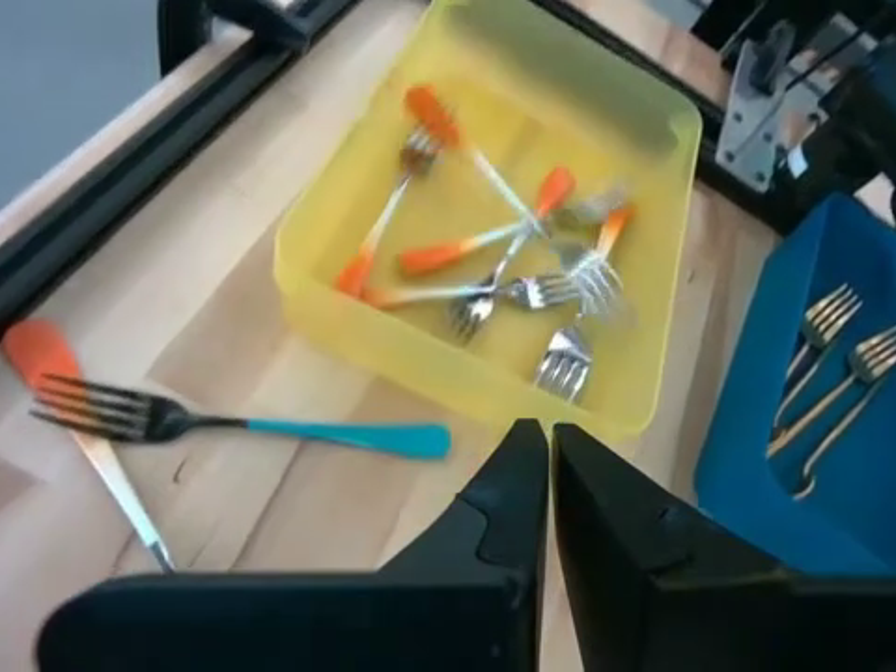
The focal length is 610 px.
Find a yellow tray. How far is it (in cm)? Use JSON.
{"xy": [557, 105], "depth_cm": 43.1}
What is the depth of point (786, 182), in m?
0.47
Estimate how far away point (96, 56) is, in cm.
128.7
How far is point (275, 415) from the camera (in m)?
0.28
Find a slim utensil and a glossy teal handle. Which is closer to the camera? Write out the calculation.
Slim utensil: at (129, 417), depth ≈ 25.5 cm
Glossy teal handle: at (420, 441), depth ≈ 29.9 cm
Compare the depths: 25.5 < 29.9
Closer to the camera: slim utensil
